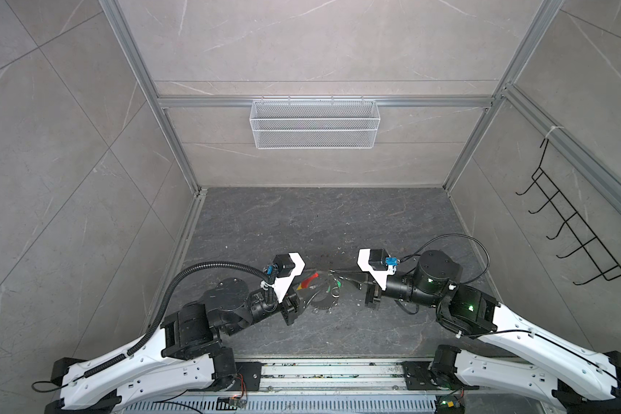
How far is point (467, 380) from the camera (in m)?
0.614
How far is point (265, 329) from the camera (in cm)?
83.6
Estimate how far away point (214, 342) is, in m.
0.438
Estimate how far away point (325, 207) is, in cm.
115.6
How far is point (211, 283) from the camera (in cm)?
93.5
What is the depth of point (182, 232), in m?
1.128
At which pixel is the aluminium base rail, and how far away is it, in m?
(278, 374), 0.765 m
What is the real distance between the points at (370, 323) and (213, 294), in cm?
60.0
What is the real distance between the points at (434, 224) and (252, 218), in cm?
76.7
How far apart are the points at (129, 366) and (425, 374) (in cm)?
72.8
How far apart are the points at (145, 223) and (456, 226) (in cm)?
117.7
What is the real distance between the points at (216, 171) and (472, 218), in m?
1.127
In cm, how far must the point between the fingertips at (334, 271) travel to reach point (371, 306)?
10.0
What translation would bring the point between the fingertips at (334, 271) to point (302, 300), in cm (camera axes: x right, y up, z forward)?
-6.6, -3.4, -7.6
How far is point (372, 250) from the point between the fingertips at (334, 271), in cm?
12.8
